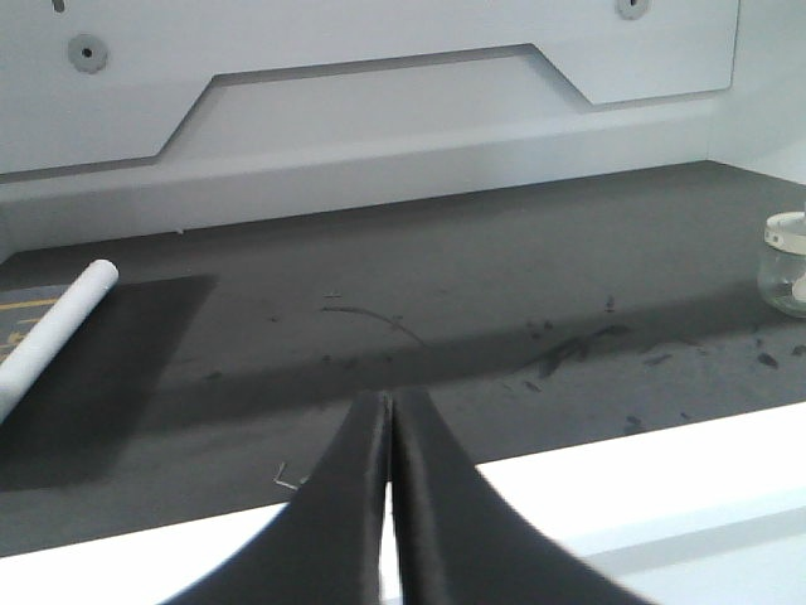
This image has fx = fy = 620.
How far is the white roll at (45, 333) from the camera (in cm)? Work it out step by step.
True size ~ 3.1 cm
Opposite edges: (35, 325), (61, 346)
Size in the image = sqrt((61 - 35)**2 + (346 - 325)**2) = 33 px
Distance = focal length * true size / size in the image = 620 * 3.1 / 33 = 58.2 cm
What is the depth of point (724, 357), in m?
0.514
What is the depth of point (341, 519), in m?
0.074
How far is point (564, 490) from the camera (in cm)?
36.6
